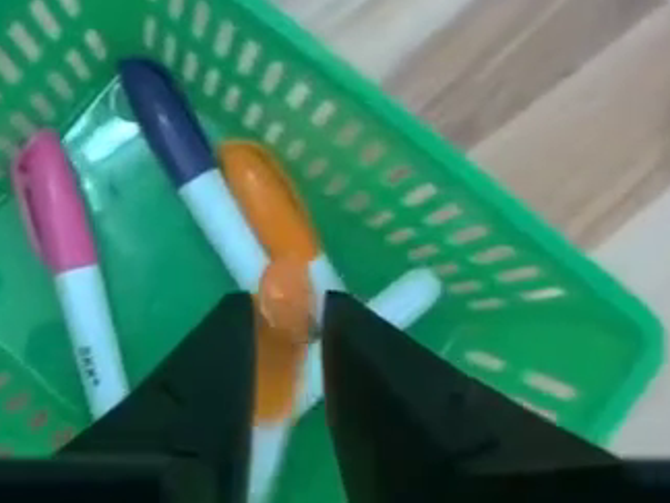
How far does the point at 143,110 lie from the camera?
0.166 meters

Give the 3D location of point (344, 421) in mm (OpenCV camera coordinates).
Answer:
(1, 23, 93)

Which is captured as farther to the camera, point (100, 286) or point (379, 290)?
point (379, 290)

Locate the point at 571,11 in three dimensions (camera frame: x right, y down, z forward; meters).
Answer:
(0.070, -0.072, 0.209)

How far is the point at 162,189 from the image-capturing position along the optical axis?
0.177 m

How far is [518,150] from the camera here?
203 millimetres

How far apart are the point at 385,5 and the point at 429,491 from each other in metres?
0.160

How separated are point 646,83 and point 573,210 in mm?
45

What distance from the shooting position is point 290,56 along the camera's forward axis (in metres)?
0.136

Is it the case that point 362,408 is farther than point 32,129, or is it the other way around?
point 32,129

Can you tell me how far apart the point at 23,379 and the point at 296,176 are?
8.9cm

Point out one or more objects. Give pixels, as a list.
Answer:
- orange marker (273,278)

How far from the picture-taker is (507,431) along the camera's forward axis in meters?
0.068

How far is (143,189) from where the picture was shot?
17.6cm

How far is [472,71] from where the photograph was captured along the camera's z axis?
0.659ft

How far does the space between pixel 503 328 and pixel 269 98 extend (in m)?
0.078

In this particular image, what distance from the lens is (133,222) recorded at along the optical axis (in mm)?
175

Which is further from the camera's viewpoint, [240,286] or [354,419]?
[240,286]
